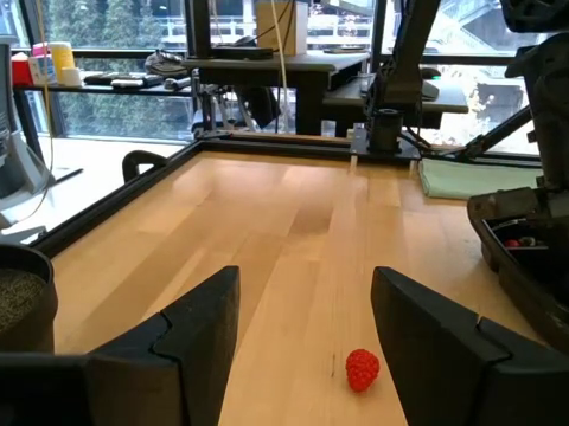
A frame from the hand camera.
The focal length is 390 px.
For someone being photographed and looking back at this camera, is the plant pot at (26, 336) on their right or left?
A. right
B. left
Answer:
A.
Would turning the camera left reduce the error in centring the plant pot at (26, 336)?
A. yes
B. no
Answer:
A.
